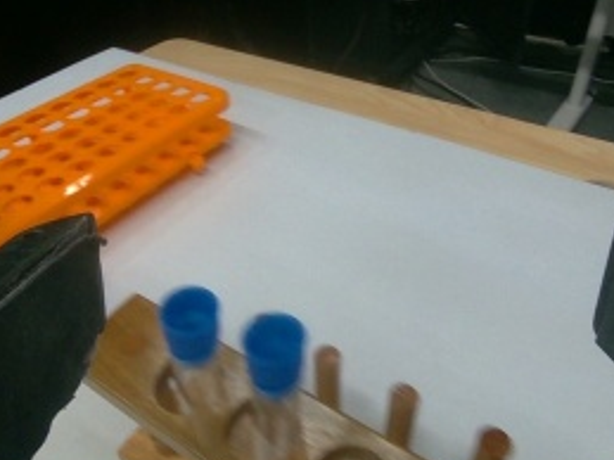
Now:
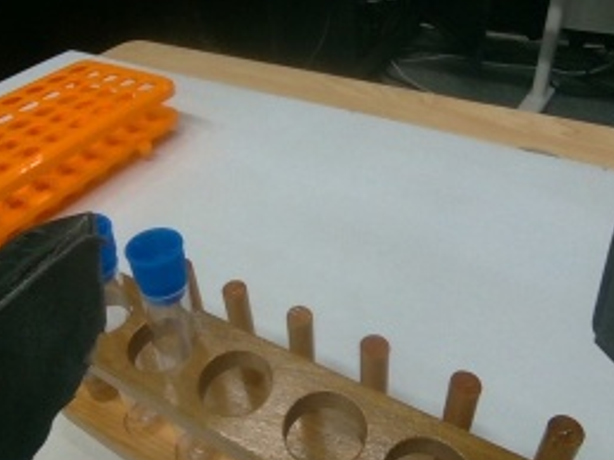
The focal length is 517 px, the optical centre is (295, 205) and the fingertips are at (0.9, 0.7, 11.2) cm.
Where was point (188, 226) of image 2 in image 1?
[237, 250]
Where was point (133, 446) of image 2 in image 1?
out of view
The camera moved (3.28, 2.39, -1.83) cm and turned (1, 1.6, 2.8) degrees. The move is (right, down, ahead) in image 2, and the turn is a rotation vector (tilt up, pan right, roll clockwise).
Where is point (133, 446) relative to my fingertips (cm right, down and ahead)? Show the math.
Same point in image 1: out of view, so can't triangulate
Estimated depth: about 21.6 cm
Right of the camera = (x - centre x) * depth / focal length = (133 - 295) * 21.6 / 517 = -6.8 cm
Down from the camera = (y - centre y) * depth / focal length = (446 - 205) * 21.6 / 517 = 10.1 cm
Offset = (right, down, depth) - fingertips = (-6.8, 10.1, 21.6) - (0.9, 0.7, 11.2) = (-7.7, 9.4, 10.4) cm
Would closing now pinch that exact spot? no
